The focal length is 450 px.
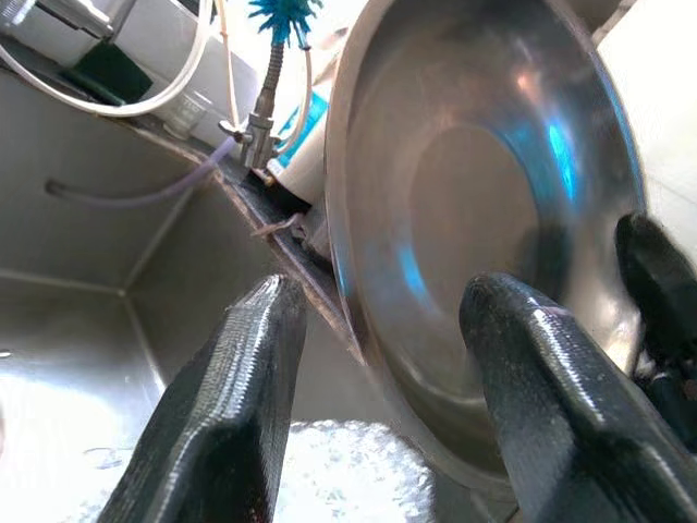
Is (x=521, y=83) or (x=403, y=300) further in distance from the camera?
(x=521, y=83)

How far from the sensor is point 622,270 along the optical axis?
0.225m

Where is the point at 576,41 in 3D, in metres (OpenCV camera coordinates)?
(0.108, -0.103, 0.207)

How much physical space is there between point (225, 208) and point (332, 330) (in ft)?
0.711

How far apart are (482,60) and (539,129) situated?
5.2 centimetres

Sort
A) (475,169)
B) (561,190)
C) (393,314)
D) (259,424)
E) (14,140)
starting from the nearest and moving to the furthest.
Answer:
(259,424), (393,314), (475,169), (561,190), (14,140)

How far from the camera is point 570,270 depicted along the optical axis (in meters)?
0.230

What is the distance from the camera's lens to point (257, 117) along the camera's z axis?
1.394 ft

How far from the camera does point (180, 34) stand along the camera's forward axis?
49.5cm

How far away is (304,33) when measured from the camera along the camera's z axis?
1.267ft

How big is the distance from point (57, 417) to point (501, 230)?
1.425 ft

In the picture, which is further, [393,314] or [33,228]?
[33,228]

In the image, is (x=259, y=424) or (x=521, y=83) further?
(x=521, y=83)

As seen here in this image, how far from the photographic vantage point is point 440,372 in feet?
0.513

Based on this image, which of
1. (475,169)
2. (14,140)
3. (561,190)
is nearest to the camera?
(475,169)

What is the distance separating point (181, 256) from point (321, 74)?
29.8cm

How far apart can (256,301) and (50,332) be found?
507 millimetres

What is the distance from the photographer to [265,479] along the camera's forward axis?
6.3cm

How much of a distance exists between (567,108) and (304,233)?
1.125 ft

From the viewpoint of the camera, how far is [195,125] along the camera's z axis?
0.547 meters

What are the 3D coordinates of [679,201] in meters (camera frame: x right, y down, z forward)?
(0.408, -0.068, 0.536)

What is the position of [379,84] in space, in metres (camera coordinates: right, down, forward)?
(0.010, -0.062, 0.156)

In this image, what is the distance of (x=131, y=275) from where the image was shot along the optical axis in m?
0.587
